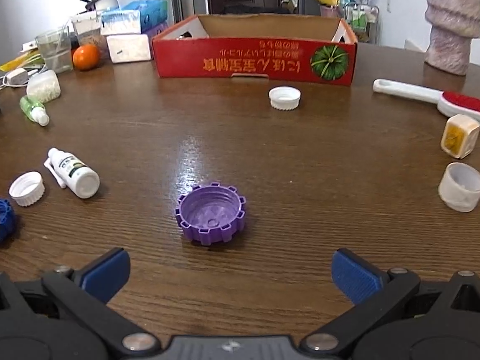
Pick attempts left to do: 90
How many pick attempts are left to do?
90 pick attempts
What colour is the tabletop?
Dark brown
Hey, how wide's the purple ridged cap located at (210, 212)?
Around 5 centimeters.
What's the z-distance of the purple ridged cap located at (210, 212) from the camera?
Around 24 centimeters.
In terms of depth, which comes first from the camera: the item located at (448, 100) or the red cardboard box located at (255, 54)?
The item located at (448, 100).
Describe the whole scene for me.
A wooden table has assorted small items spread across it, including caps, small bottles and a brush-like object with a white handle. An open cardboard box with printed writing sits towards the back, near an orange round fruit and some other boxes. The open jaws of a gripper show at the bottom of the view.
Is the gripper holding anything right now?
No, it's empty
